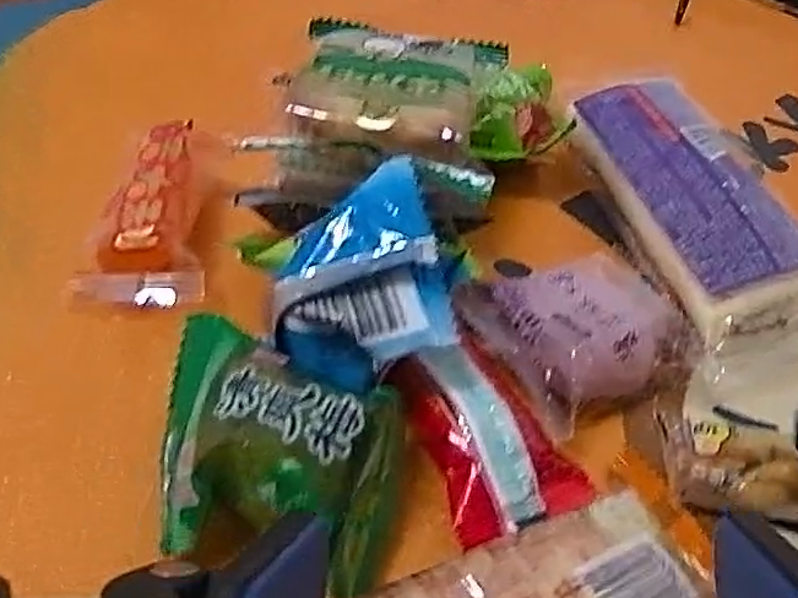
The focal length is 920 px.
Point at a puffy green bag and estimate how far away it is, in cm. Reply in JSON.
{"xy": [277, 461], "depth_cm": 17.0}
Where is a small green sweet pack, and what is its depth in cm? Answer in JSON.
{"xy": [522, 112], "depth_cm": 30.2}
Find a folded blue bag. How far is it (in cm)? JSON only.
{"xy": [357, 265], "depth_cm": 19.5}
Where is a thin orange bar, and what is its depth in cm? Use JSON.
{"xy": [148, 216], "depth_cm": 23.1}
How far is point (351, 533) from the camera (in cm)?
17.6
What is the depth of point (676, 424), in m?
0.228
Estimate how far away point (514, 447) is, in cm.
20.8
